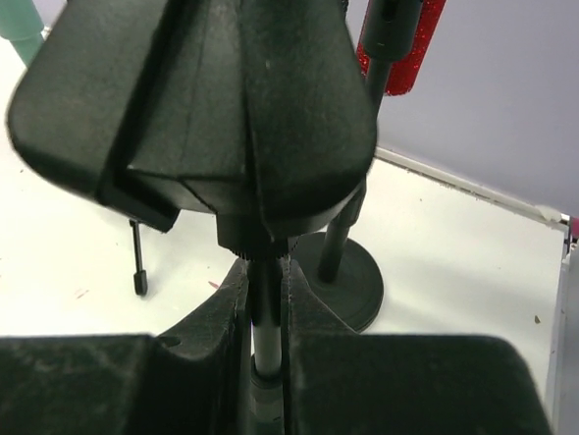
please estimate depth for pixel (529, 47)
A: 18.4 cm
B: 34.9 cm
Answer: B: 34.9 cm
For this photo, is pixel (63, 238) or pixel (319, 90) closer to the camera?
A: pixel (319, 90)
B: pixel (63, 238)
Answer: A: pixel (319, 90)
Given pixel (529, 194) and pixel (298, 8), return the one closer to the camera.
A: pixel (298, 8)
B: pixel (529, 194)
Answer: A: pixel (298, 8)
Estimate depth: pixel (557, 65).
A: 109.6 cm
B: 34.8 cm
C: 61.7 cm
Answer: B: 34.8 cm
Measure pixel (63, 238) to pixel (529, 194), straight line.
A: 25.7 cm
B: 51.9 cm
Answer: B: 51.9 cm
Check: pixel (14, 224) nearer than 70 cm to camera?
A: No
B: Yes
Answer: B: Yes
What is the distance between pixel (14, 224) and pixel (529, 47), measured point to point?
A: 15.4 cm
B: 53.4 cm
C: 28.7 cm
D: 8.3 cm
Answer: B: 53.4 cm
